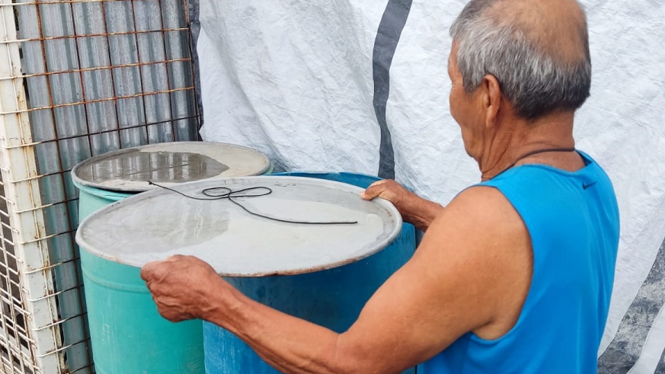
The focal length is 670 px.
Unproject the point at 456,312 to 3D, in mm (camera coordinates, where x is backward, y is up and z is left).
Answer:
(-1103, -211, -208)

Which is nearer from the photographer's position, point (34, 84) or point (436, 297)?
point (436, 297)

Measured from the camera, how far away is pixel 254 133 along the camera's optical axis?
300 centimetres

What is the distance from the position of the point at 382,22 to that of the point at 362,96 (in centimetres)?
32

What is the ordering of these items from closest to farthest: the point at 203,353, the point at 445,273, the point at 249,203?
1. the point at 445,273
2. the point at 249,203
3. the point at 203,353

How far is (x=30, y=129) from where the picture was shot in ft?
8.52

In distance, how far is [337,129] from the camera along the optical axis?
262 centimetres

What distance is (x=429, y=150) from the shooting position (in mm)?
2243

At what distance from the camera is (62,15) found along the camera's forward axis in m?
2.66

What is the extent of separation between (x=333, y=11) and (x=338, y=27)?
58mm

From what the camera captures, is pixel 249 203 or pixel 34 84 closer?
pixel 249 203

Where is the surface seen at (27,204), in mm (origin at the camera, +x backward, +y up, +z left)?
(-2632, -70, 1191)

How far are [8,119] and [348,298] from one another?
1.50 meters

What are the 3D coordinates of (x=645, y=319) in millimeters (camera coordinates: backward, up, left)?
(-2055, -418, -987)

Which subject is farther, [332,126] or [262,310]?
[332,126]

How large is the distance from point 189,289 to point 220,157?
146cm

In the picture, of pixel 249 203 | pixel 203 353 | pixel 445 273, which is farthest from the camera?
pixel 203 353

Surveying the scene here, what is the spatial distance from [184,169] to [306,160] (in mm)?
496

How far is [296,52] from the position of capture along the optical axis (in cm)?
265

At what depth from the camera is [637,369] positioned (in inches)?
82.6

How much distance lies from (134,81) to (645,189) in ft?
6.83

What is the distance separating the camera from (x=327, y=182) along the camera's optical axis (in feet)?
6.84

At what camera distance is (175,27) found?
3030 mm
